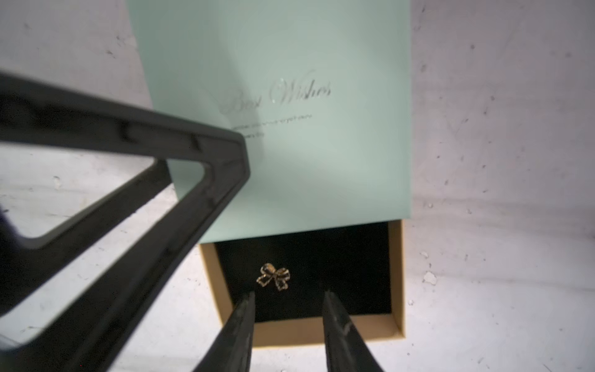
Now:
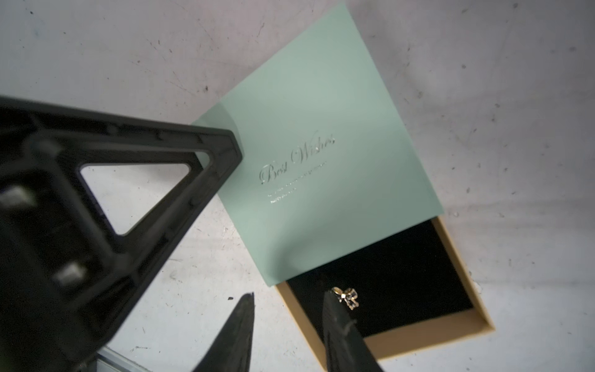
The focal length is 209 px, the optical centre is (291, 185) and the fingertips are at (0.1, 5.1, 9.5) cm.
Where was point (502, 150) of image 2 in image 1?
[485, 146]
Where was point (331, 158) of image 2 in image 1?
[318, 112]
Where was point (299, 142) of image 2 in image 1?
[287, 76]
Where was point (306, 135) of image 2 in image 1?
[298, 73]
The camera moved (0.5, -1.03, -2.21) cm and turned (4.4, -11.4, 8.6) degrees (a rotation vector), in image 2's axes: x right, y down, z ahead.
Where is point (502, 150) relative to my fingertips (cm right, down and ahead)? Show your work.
Match in image 1: (485, 146)
Lens distortion: small
With the camera's turn undone = (485, 146) rotated by (-4.4, 11.4, -8.6) degrees = (566, 117)
Parallax in x = 566 - 502 = 64 px
Pixels from centre = 566 - 291 = 275 px
Depth = (focal length * move right - pixels from centre * move ahead) / parallax = (209 * 0.5 - 275 * (-2.21)) / 64 = (104.5 - (-607.75)) / 64 = 712.25 / 64 = 11.1 cm
Right of the camera: about 11.3 cm
Down from the camera: about -1.7 cm
From the fingertips = (right, down, depth) - fingertips = (11.3, -1.7, 11.1) - (0.1, 5.1, 9.5) = (11.2, -6.8, 1.6) cm
Between the fingers? no
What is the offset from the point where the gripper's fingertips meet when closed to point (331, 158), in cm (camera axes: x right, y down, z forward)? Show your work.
Match in image 1: (318, 112)
Lens distortion: small
With the camera's turn undone = (318, 112) rotated by (-4.4, 11.4, -8.6) degrees = (350, 121)
Parallax in y = 121 - 158 = -37 px
Pixels from centre = 121 - 185 = -64 px
Depth = (focal length * move down - pixels from centre * move ahead) / parallax = (209 * (-1.03) - (-64) * (-2.21)) / (-37) = (-215.27 - 141.44) / (-37) = -356.71 / (-37) = 9.6 cm
Right of the camera = (x - centre x) * depth / focal length = (331 - 291) * 9.6 / 209 = 1.8 cm
Down from the camera = (y - centre y) * depth / focal length = (158 - 185) * 9.6 / 209 = -1.2 cm
From the fingertips = (right, down, depth) - fingertips = (1.8, -1.2, 9.6) - (0.1, 5.1, 9.5) = (1.7, -6.3, 0.1) cm
Between the fingers? no
